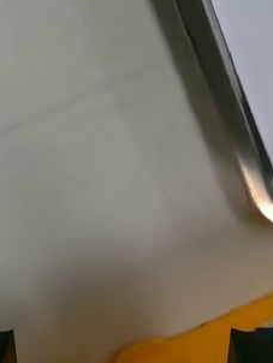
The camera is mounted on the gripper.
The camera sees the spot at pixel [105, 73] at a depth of 24.2 cm.
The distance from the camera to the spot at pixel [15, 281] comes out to 27.7 cm.
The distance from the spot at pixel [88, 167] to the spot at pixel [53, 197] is 2.5 cm.
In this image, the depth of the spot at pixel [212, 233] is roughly 29.2 cm.
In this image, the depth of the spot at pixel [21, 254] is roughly 27.2 cm.
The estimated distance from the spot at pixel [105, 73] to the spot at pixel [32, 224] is 9.2 cm.
